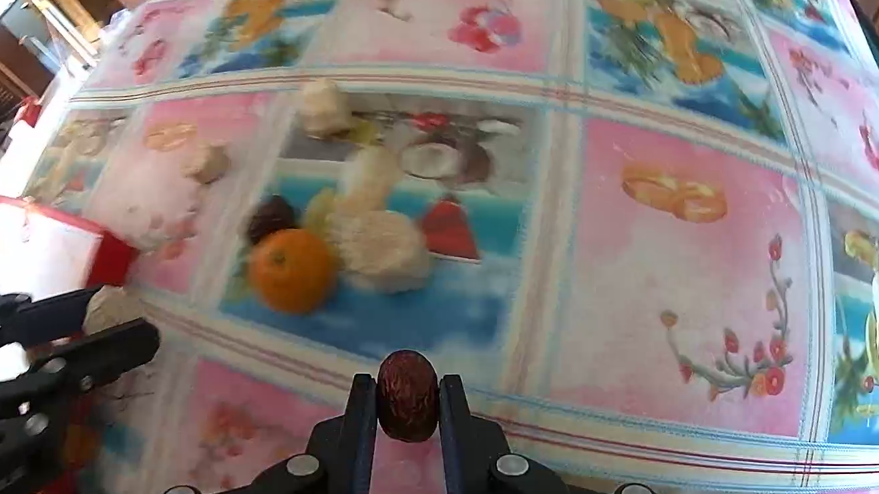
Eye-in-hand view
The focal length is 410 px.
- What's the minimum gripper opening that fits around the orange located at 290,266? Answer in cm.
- Around 3.2 centimetres across.
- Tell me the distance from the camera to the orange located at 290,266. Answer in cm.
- The camera is 14.4 centimetres from the orange located at 290,266.
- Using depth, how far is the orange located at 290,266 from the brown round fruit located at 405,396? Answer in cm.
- About 6.4 centimetres.
